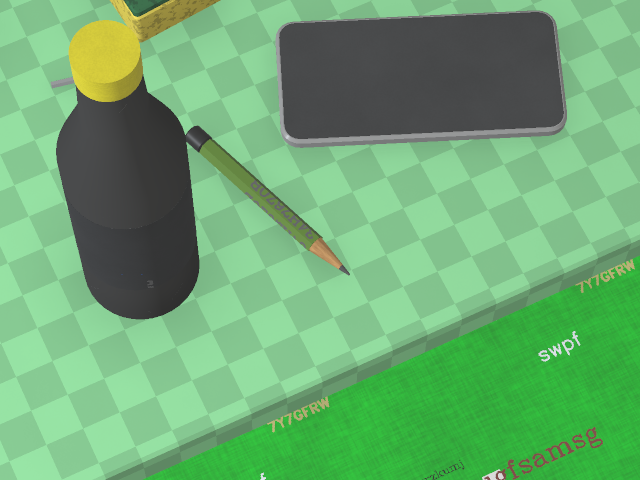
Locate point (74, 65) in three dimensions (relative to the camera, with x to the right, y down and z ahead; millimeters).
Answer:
(-102, -73, 869)

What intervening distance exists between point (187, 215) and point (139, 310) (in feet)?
0.269

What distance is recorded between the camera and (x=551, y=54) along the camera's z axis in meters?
1.126

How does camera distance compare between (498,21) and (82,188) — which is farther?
(498,21)

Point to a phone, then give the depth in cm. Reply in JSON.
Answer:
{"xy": [419, 79], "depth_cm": 112.0}

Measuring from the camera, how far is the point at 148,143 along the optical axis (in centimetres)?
92.4

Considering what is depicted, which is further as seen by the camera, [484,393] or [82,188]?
[484,393]

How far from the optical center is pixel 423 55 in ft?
3.692

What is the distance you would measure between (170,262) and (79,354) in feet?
0.267

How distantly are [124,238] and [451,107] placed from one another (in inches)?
8.78

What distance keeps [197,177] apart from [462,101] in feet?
0.482

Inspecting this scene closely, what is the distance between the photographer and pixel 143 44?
1.136 metres

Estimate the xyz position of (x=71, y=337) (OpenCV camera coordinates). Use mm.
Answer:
(-127, 50, 1067)

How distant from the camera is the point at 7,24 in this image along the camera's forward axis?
3.739ft

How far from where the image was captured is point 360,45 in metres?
1.127

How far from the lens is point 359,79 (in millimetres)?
1119

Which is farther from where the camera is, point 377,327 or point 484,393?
point 484,393

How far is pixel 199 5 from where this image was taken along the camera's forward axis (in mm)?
1136
